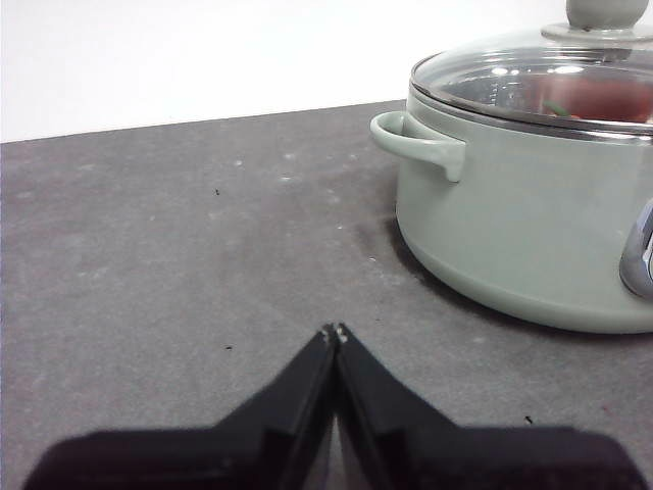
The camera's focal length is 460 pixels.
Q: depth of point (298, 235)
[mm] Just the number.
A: 423
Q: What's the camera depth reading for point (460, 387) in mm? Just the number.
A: 268
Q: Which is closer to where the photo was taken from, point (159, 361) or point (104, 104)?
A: point (159, 361)
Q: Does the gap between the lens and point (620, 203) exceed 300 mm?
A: Nope
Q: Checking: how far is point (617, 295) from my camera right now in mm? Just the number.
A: 254
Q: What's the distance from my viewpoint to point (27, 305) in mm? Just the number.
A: 346
